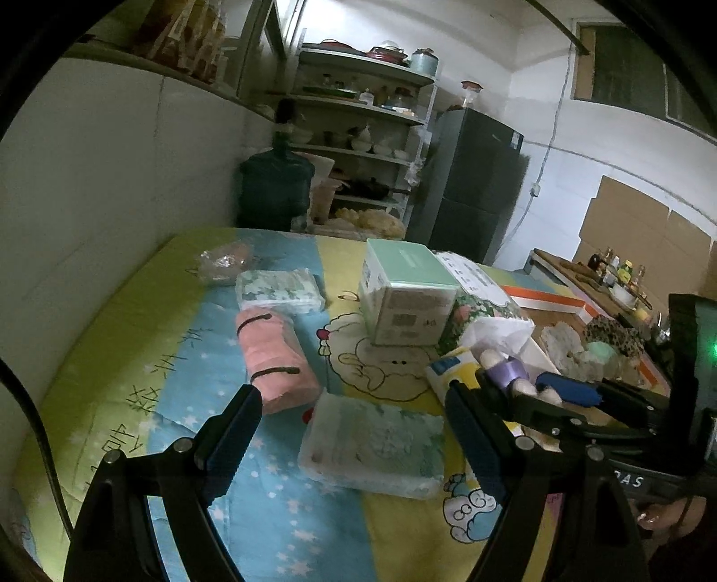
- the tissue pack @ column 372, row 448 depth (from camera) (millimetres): 129
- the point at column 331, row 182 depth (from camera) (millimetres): 1331
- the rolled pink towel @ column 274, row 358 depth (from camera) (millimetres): 179
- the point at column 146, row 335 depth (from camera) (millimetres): 188
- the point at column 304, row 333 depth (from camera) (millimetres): 235
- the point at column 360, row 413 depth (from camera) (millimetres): 146
